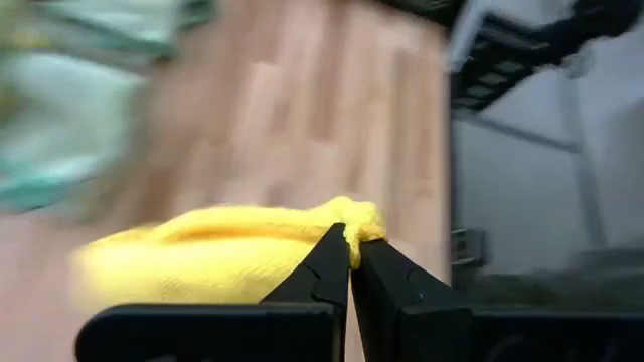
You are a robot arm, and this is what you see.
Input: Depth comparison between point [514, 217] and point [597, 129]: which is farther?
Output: point [597, 129]
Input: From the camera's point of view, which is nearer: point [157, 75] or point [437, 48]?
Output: point [157, 75]
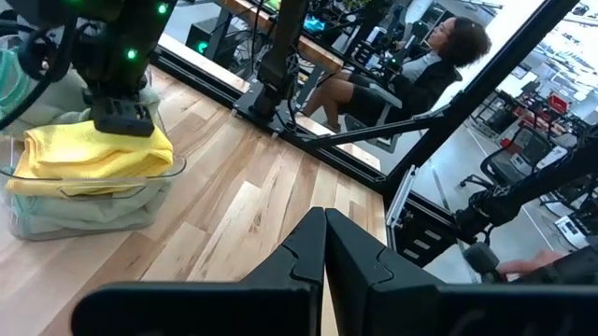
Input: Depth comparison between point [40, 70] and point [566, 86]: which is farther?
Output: point [566, 86]
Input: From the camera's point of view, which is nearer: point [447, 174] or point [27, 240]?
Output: point [27, 240]
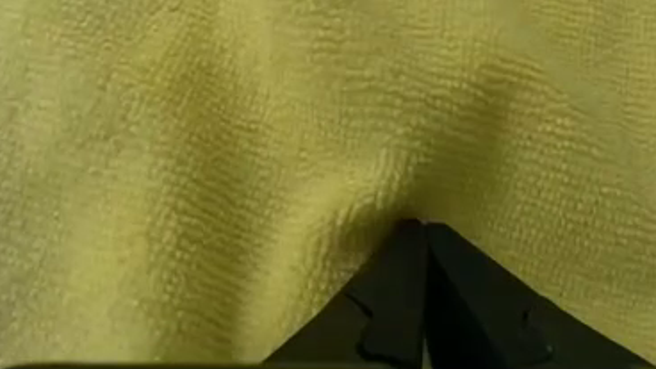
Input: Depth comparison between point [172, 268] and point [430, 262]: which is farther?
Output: point [172, 268]
